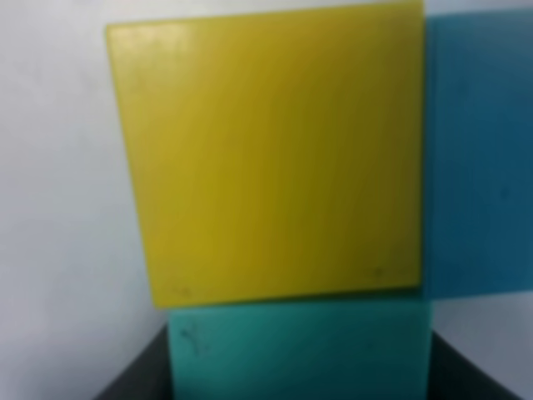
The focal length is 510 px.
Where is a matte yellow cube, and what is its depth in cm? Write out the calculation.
Location: (272, 125)
Opposite edges: (130, 167), (420, 143)
Size in pixels = √((420 − 130)² + (167 − 143)²) = 291 px
Real size ≈ 4.7 cm
Distance = focal length × real size / size in pixels = 510 × 4.7 / 291 = 8.2 cm
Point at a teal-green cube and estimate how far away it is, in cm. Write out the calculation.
Location: (339, 349)
Opposite edges: (171, 348), (428, 348)
Size in pixels = 428 − 171 = 257 px
Real size ≈ 4.6 cm
Distance = focal length × real size / size in pixels = 510 × 4.6 / 257 = 9.1 cm
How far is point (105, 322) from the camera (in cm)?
12.5
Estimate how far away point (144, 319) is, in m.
0.124
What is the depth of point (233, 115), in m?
0.079
